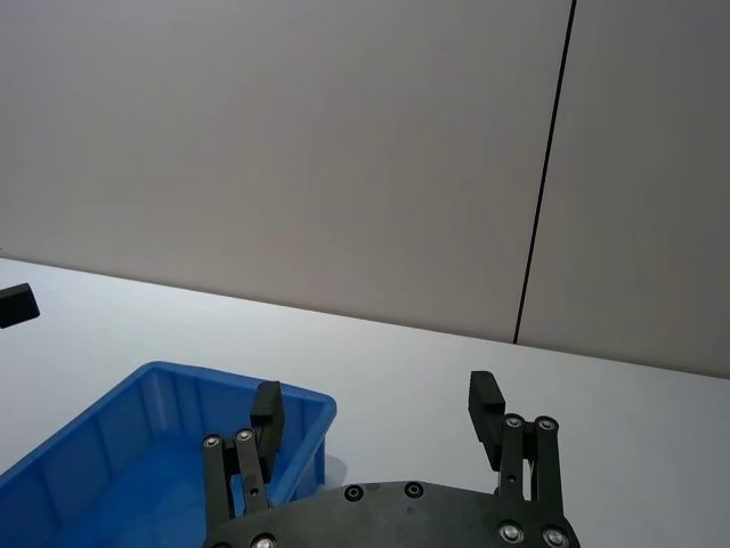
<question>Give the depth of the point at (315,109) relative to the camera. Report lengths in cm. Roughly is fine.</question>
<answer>Maybe 53 cm.</answer>
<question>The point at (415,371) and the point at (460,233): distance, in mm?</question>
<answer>Roughly 172 mm in a straight line.</answer>
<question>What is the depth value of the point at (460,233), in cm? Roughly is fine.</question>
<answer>Around 54 cm.</answer>
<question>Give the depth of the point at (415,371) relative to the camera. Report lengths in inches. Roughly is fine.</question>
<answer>I'd estimate 20 in.</answer>
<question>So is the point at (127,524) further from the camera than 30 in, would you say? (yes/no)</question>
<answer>No</answer>
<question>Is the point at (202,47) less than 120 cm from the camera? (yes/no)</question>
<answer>Yes</answer>
